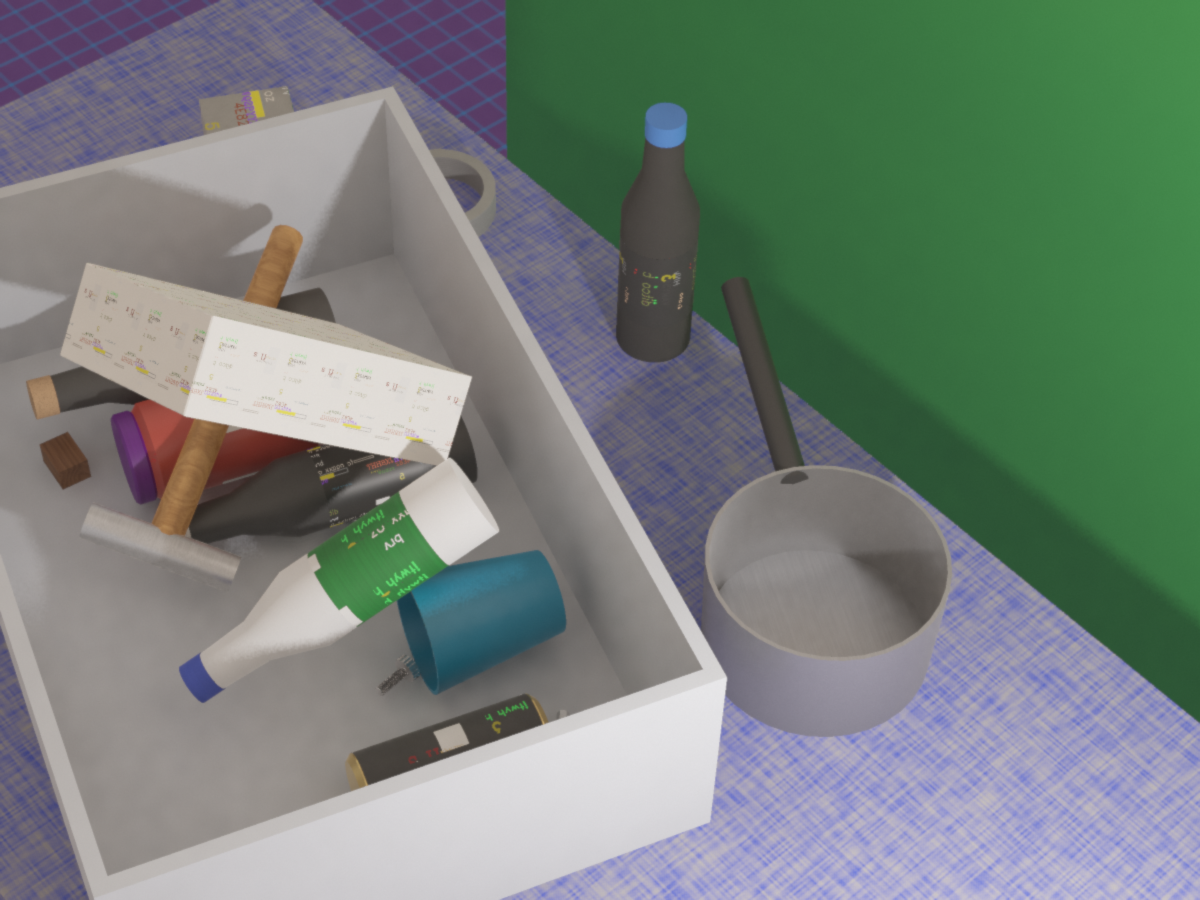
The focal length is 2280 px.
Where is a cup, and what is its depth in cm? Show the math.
Pixel: (480, 616)
Opposite edges: (457, 564), (505, 660)
Size in the image = √((505 - 457)² + (660 - 564)²) = 107 px
Actual size ≈ 7.4 cm
Distance = focal length × actual size / size in the image = 2280 × 7.4 / 107 = 157.7 cm
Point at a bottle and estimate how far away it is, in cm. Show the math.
Pixel: (316, 491)
Opposite edges: (296, 453), (320, 530)
Size in the image = √((320 - 296)² + (530 - 453)²) = 81 px
Actual size ≈ 5.8 cm
Distance = focal length × actual size / size in the image = 2280 × 5.8 / 81 = 163.3 cm
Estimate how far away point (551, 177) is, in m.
2.506
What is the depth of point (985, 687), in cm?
161.7
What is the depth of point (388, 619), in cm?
163.9
